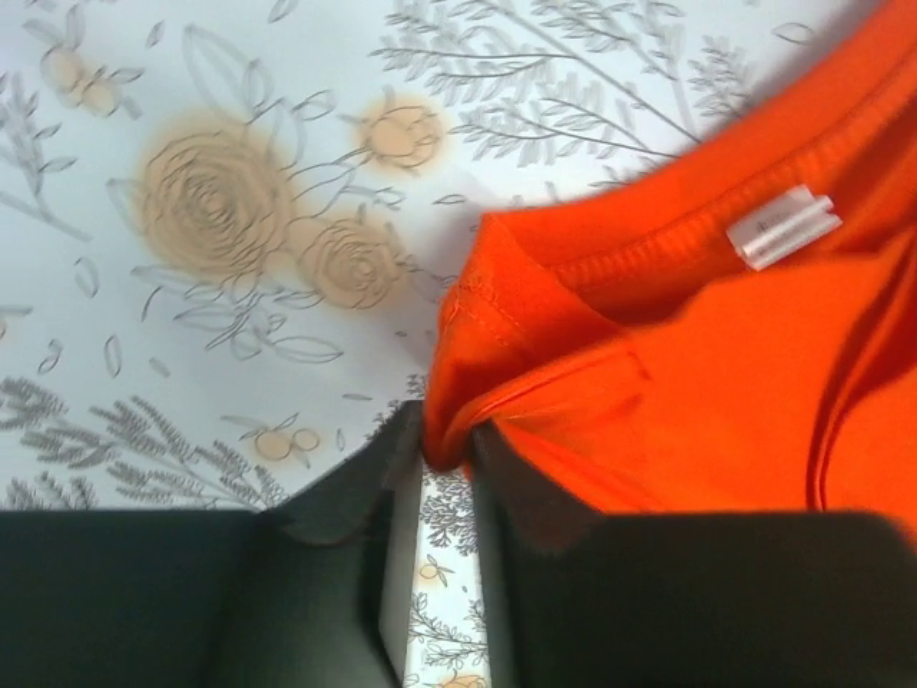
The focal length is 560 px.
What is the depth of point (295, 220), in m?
0.161
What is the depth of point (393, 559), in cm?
7.5
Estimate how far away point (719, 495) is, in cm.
19.6
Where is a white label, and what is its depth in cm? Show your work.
Pixel: (794, 218)
Edge pixels: (770, 202), (797, 250)
Size in pixels = sqrt((797 - 770)^2 + (250 - 202)^2) = 55 px
True size: about 1.6 cm
Distance from the camera = focal length * true size / size in pixels = 560 * 1.6 / 55 = 16.3 cm
